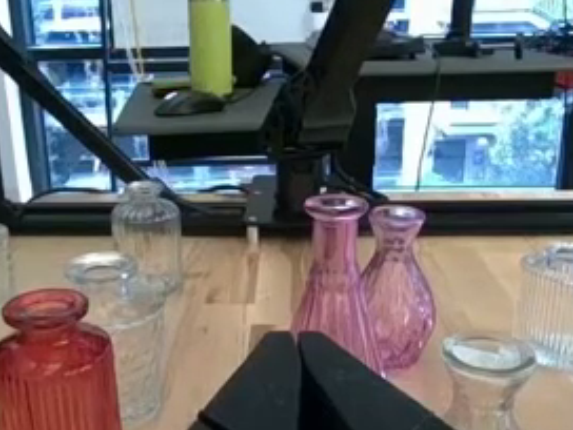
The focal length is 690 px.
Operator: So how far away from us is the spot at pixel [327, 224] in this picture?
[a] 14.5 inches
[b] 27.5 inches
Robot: [a] 14.5 inches
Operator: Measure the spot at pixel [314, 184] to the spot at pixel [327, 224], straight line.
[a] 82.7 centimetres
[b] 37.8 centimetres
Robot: [b] 37.8 centimetres
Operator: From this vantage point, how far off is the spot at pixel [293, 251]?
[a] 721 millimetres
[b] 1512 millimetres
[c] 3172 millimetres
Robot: [a] 721 millimetres
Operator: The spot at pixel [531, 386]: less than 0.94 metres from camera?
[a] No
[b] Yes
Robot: [b] Yes
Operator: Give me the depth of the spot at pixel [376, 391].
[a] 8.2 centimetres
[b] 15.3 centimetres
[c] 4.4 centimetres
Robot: [a] 8.2 centimetres
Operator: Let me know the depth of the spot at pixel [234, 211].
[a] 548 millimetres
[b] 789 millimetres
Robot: [b] 789 millimetres
